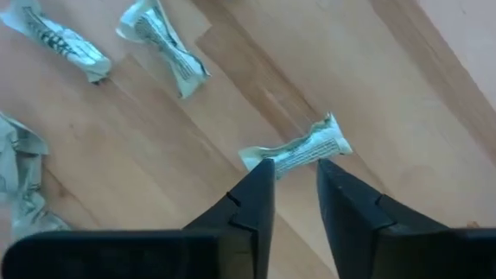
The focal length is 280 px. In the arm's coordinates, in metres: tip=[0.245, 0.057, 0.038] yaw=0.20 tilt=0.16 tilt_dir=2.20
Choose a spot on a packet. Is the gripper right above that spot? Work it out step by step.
Packet: at (299, 149)
Where the gripper would land: (300, 144)
Offset right in the image: about -0.001 m
Offset up in the image: about -0.003 m
Image right, in the arm's axes = (cos(yaw), sin(yaw)) = (cos(0.20), sin(0.20)) = (0.980, 0.199)
Image up, in the arm's axes = (-sin(yaw), cos(yaw)) = (-0.199, 0.980)
Move = offset right * image right + offset up * image up = -0.001 * (0.980, 0.199) + (-0.003) * (-0.199, 0.980) = (0.000, -0.003) m
New position = tip + move = (0.245, 0.057) + (0.000, -0.003) = (0.245, 0.054) m
Distance to move = sqrt(0.000^2 + (-0.003)^2) = 0.003 m
Lined up (within 0.02 m)? 0.003 < 0.02, so yes
